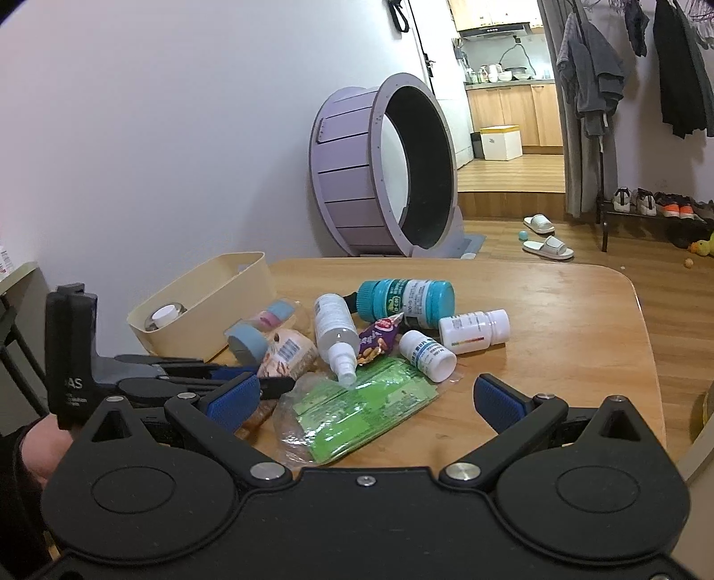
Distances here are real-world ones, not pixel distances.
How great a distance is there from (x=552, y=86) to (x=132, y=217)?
3.379m

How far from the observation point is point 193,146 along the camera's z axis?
87.2cm

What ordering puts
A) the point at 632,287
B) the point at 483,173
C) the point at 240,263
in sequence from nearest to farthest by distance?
the point at 632,287 < the point at 240,263 < the point at 483,173

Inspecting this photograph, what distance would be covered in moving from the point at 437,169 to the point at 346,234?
28.38 inches

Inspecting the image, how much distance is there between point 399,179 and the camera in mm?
1742

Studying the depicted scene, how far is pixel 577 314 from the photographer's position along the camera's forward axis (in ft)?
0.911

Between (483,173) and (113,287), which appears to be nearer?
(113,287)

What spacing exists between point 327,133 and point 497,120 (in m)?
2.561

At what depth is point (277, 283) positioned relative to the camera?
51.4 cm

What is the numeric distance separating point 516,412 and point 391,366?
6.72 inches

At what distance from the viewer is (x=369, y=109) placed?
3.310 ft

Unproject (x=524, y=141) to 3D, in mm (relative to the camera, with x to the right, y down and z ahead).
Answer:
(1578, -1544, 2790)

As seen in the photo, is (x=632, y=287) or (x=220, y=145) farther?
(x=220, y=145)

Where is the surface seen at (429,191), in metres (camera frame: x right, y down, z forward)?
(0.338, -0.560, 1.694)

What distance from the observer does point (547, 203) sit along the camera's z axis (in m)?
1.728

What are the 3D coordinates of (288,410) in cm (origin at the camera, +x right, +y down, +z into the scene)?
(-6.1, 9.0, 24.8)

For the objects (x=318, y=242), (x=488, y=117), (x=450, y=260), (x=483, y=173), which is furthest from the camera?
(x=488, y=117)

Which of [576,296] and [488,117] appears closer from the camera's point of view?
[576,296]

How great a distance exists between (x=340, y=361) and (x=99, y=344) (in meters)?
0.859

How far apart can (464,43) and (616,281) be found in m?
3.745

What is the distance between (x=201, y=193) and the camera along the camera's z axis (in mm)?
936

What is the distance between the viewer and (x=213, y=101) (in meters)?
0.888

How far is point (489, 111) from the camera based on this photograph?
2840mm
